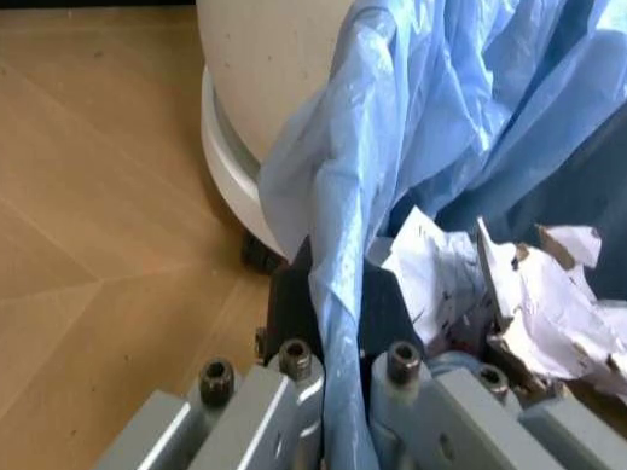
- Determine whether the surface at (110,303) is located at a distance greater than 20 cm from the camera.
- yes
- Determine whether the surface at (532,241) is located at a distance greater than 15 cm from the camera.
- yes
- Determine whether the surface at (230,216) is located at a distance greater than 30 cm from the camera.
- yes
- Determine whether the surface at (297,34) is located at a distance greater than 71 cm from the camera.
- no
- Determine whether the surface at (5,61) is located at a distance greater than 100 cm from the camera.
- no
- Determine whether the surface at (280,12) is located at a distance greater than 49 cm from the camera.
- no
